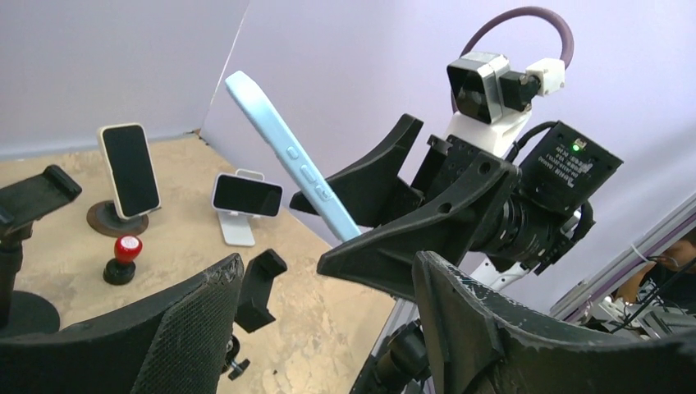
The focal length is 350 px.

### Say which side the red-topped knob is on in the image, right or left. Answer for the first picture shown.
left

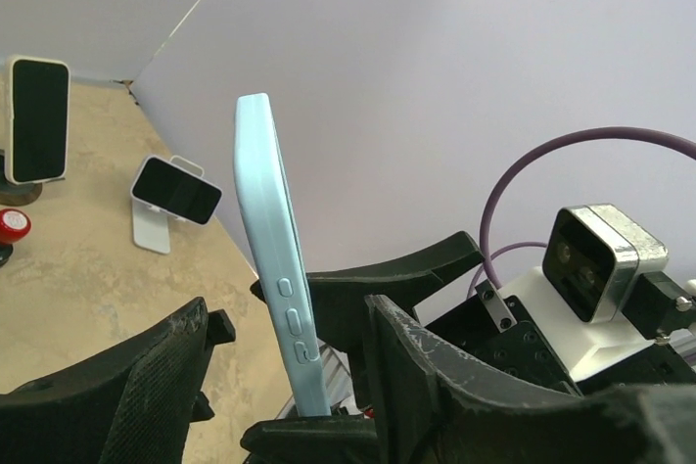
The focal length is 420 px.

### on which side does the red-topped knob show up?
left

